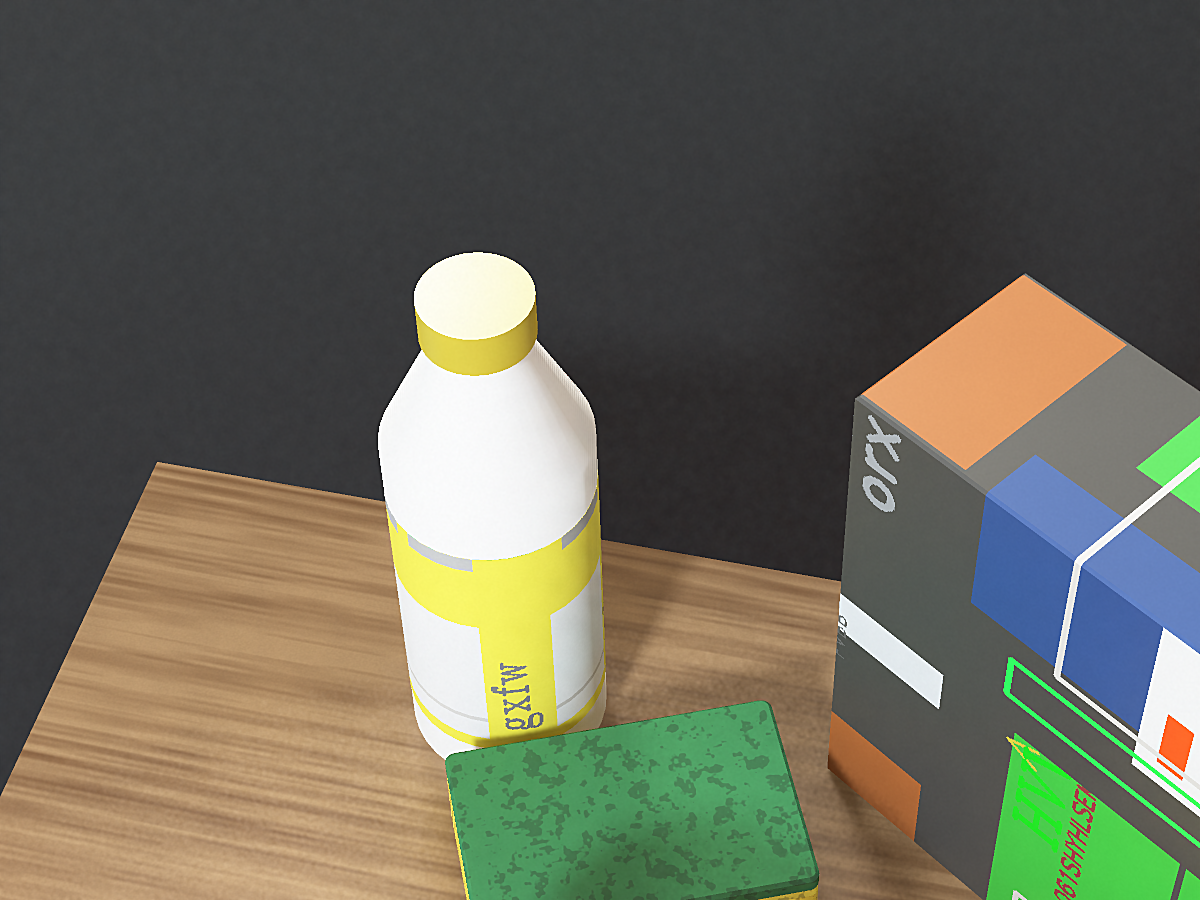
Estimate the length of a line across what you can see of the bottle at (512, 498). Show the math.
Real span: about 5.6 cm
Opposite edges: (387, 515), (598, 488)
Span in pixels = sqrt((598 - 387)^2 + (515 - 488)^2) = 213 px
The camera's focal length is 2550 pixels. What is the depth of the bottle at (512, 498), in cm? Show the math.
Distance from the camera = focal length * real span / span in pixels = 2550 * 5.6 / 213 = 67.0 cm
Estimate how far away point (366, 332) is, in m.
1.057
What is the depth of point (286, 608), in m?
0.782
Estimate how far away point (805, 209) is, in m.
1.062
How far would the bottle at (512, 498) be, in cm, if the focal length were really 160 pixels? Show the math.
Distance from the camera = focal length * real span / span in pixels = 160 * 5.6 / 213 = 4.2 cm
